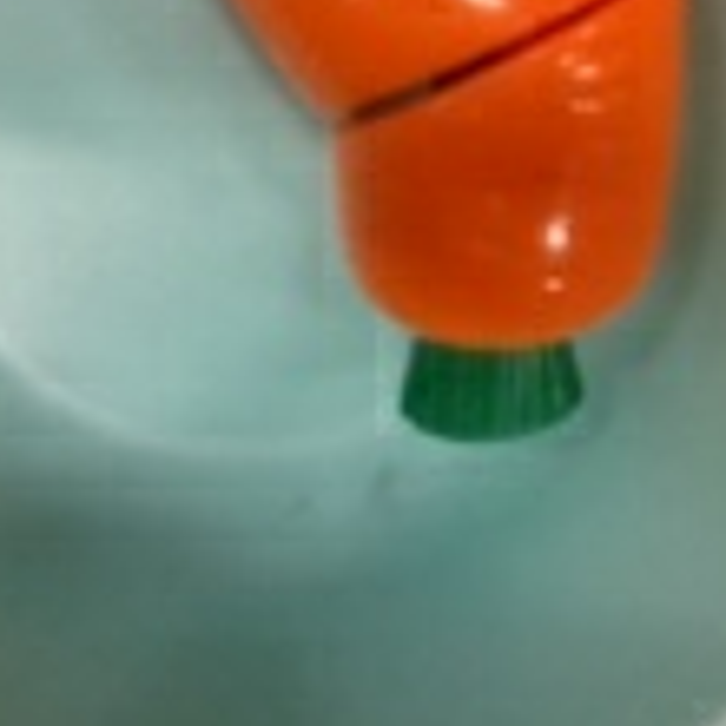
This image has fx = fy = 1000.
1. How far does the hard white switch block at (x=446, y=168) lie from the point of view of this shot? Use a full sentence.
I don't see any hard white switch block in this image.
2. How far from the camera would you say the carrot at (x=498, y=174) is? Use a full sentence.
The picture puts the carrot at (x=498, y=174) at a depth of 9.3 cm.
